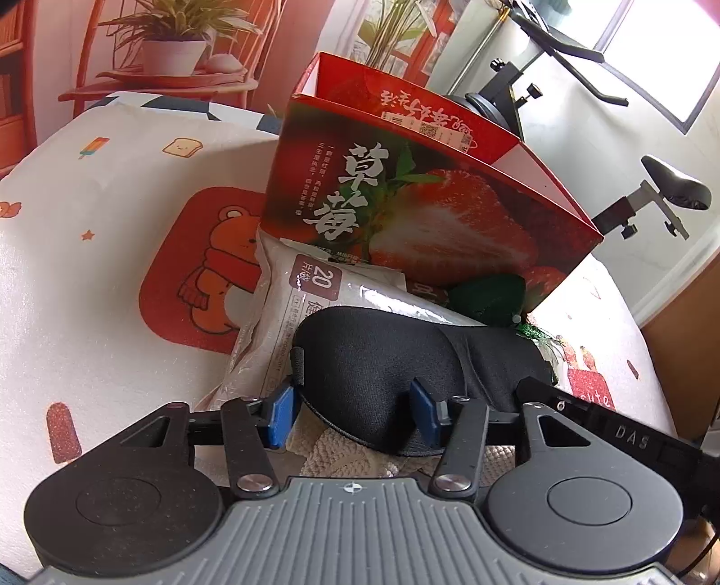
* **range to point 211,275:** 8.7 in.
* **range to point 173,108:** 14.2 in.
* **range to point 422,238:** 10.0 in.
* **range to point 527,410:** 3.4 in.
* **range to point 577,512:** 1.7 in.
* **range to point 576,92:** 31.8 in.
